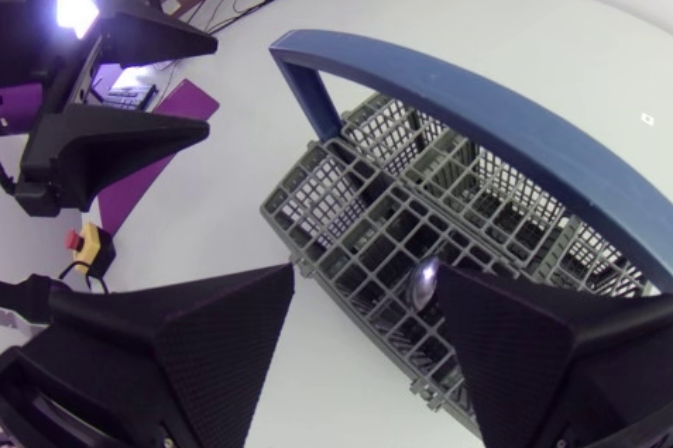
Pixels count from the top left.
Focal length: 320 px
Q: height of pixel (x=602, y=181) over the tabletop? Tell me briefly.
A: Its height is 0.22 m.
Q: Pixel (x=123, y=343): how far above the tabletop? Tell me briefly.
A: Its height is 0.24 m.
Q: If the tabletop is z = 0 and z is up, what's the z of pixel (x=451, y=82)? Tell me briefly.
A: Its height is 0.22 m.
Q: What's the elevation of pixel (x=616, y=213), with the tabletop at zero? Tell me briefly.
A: It's 0.22 m up.
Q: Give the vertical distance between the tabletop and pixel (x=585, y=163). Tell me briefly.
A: Its height is 0.22 m.
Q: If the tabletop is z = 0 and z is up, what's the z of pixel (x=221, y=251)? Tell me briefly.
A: It's 0.00 m up.
